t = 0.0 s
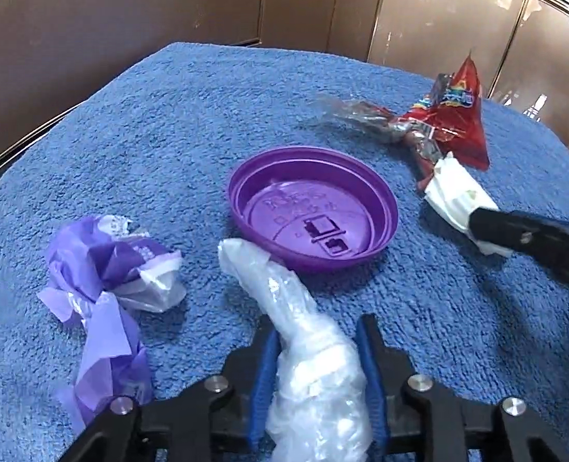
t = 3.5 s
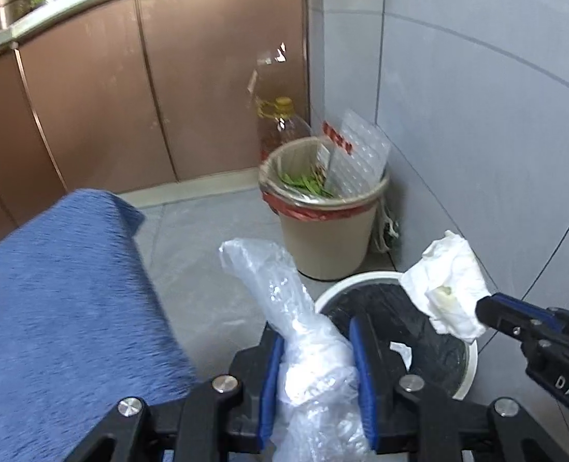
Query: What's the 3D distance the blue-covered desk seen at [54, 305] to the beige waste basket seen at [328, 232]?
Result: about 21.3 inches
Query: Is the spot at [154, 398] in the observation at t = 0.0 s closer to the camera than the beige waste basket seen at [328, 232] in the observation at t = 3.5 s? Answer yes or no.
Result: yes
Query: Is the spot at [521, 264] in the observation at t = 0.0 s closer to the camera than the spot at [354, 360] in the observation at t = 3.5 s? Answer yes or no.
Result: no
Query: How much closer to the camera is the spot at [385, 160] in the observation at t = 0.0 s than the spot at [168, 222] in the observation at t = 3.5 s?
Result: 32.1 inches
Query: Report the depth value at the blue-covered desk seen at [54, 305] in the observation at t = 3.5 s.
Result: about 8.8 inches
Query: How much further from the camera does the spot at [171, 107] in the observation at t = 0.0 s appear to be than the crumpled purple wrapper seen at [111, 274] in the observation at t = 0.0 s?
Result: about 5.7 inches
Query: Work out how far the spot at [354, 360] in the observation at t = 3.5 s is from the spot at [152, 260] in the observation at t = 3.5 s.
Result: about 36.1 inches
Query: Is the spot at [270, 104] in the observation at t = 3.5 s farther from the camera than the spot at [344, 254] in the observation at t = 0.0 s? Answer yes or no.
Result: yes
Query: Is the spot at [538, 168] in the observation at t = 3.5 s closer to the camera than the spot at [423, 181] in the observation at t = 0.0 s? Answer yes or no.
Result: no
